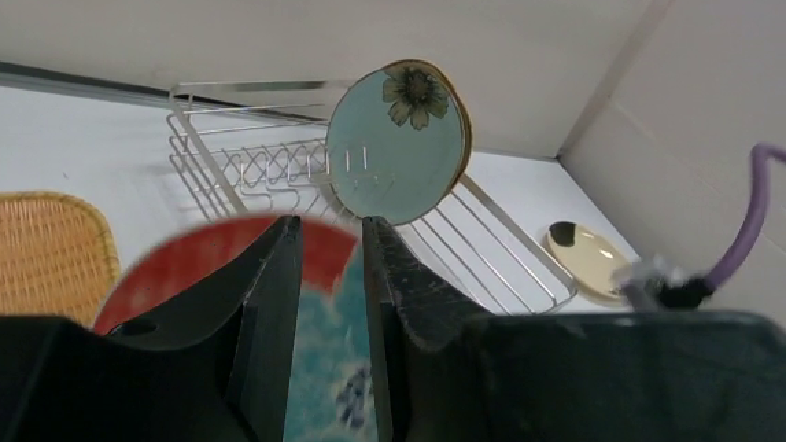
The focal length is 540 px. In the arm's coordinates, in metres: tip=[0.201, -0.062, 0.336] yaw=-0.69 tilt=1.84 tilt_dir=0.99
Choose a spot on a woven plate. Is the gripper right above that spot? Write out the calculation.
Woven plate: at (15, 253)
Where the gripper would land: below the image
Error right in the image: about -0.184 m
Error up in the image: about 0.220 m
Image right, in the arm's axes = (cos(yaw), sin(yaw)) = (cos(-0.69), sin(-0.69)) = (0.771, -0.637)
Image up, in the arm's axes = (-sin(yaw), cos(yaw)) = (0.637, 0.771)
Move = error right * image right + error up * image up = -0.184 * (0.771, -0.637) + 0.220 * (0.637, 0.771) = (-0.002, 0.287) m
New position = tip + move = (0.201, -0.062) + (-0.002, 0.287) = (0.199, 0.225) m
Length of the move = sqrt((-0.002)^2 + 0.287^2) = 0.287 m
Lined up (within 0.02 m)? 0.287 >= 0.02, so no
